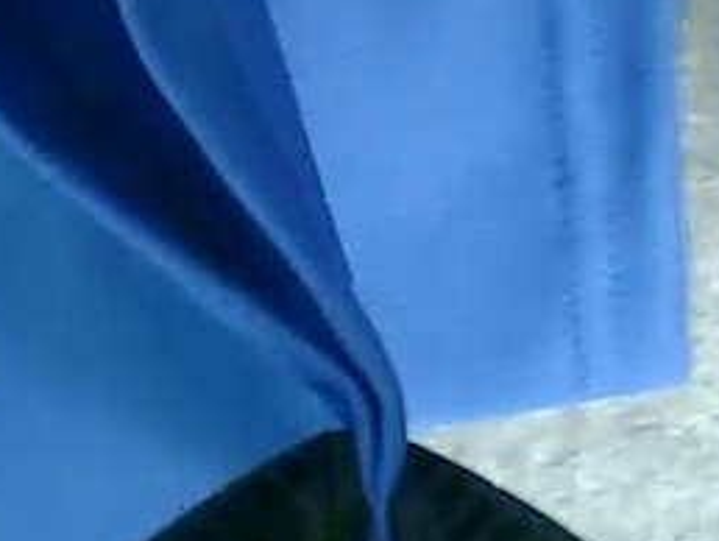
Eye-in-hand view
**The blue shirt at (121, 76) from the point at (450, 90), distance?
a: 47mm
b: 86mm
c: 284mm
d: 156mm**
a: 47mm

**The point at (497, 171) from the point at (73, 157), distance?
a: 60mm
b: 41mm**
a: 60mm

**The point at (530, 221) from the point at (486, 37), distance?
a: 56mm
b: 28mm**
b: 28mm

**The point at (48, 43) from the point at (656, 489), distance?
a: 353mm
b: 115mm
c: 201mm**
b: 115mm

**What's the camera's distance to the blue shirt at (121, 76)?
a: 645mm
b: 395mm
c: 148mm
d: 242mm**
c: 148mm

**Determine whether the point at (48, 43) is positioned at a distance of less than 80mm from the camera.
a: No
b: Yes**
a: No

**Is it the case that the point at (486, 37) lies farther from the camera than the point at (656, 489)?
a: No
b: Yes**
a: No

